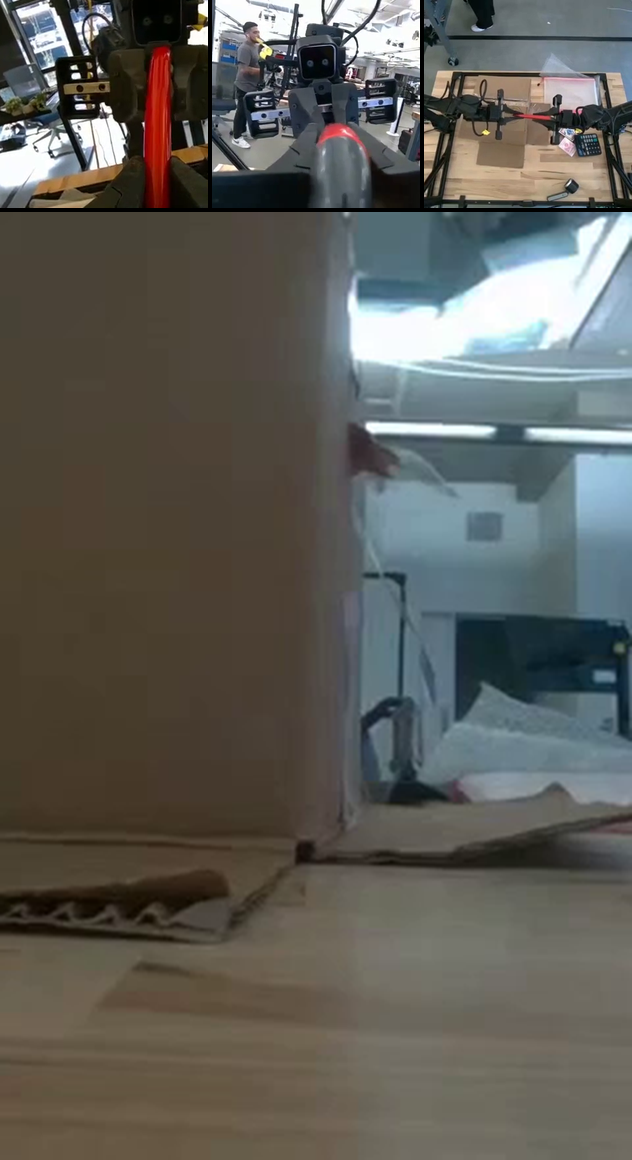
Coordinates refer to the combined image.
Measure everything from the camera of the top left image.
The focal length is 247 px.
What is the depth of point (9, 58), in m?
3.02
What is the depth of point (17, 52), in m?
3.01
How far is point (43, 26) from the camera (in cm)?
313.3
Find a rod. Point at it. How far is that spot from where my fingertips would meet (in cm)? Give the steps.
Where the fingertips would meet: at (154, 168), depth ≈ 11.0 cm
Rod: at (157, 115), depth ≈ 10.3 cm
Ahead = object depth − fingertip depth = 10.3 − 11.0 = -0.7 cm
Right of the fingertips ≈ 0.1 cm
Down from the fingertips ≈ -2.3 cm
Distance = √(ahead² + right² + down²) = √((-0.7)² + 0.1² + (-2.3)²) = 2.4 cm
